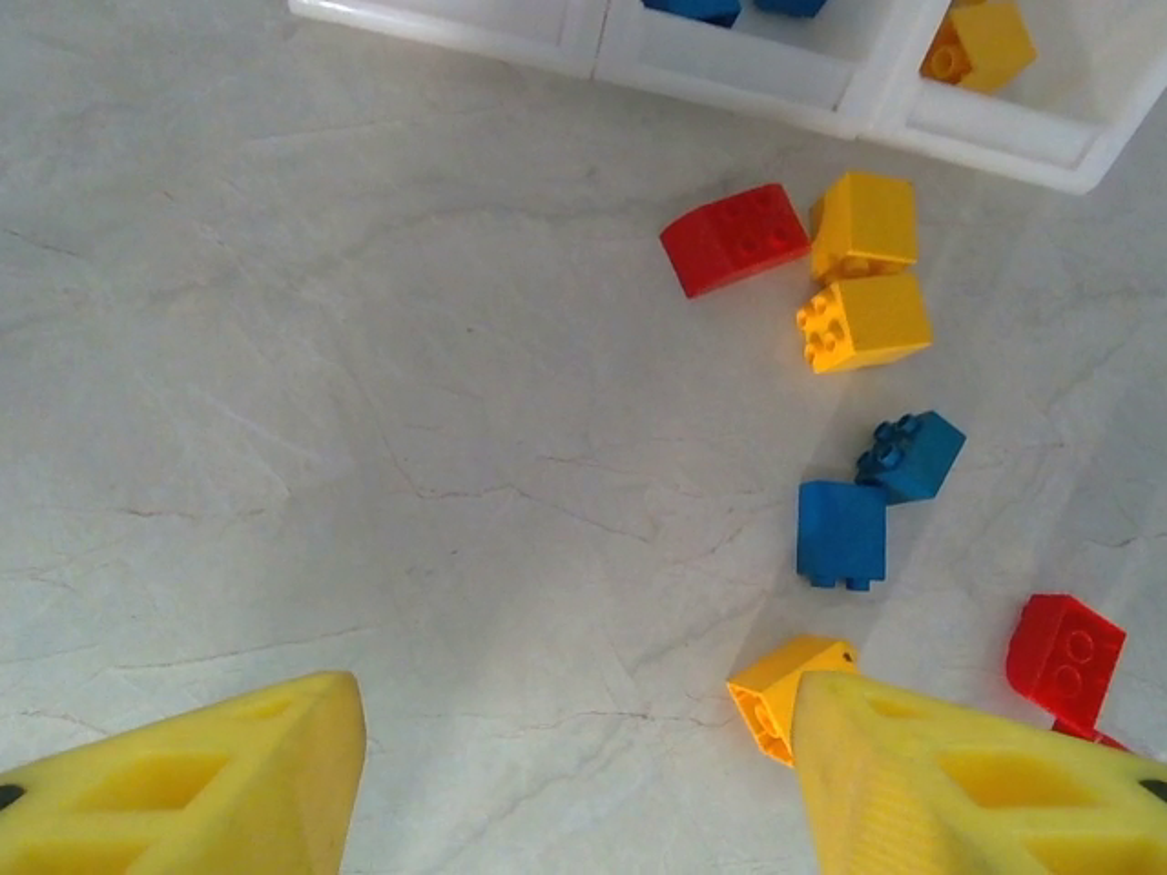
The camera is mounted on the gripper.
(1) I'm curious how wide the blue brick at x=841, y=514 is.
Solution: 3.5 cm.
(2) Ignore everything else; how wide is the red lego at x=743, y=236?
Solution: 3.3 cm.
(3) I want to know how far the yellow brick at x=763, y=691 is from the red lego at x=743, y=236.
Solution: 18.1 cm.
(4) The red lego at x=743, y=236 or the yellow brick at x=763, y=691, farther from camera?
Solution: The red lego.
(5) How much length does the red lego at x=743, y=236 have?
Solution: 5.7 cm.
